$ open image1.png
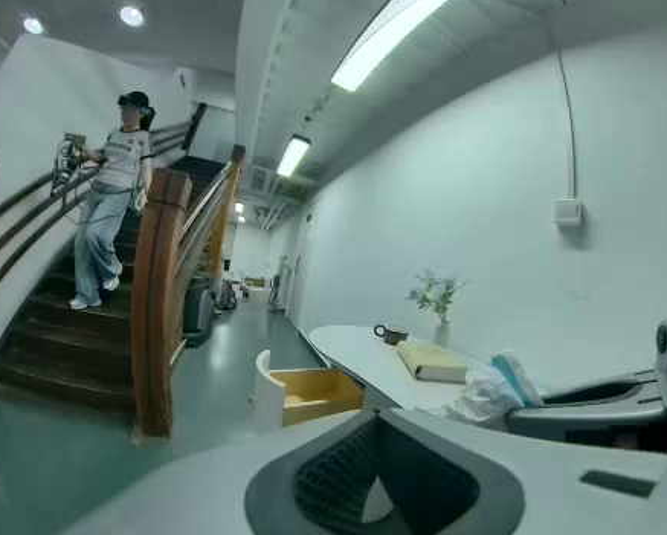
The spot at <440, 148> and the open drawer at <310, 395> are 1.44 meters apart.
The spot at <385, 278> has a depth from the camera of 1.46 meters.
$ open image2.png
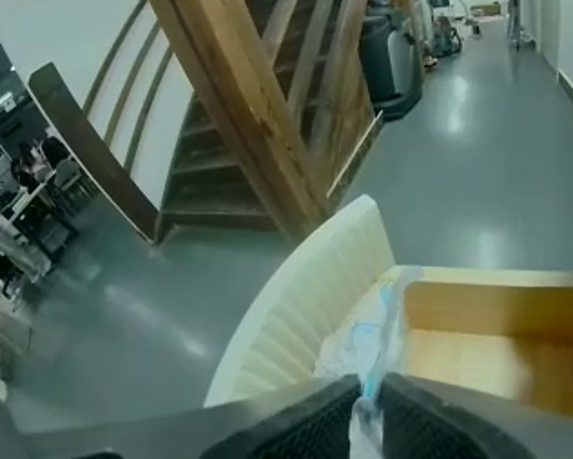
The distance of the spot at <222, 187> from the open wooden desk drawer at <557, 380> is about 1.74 meters.
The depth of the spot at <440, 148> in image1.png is 1.21 meters.
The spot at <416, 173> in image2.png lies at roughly 1.26 meters from the camera.
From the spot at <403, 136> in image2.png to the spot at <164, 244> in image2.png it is 1.74 meters.
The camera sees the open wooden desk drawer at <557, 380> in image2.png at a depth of 0.15 meters.
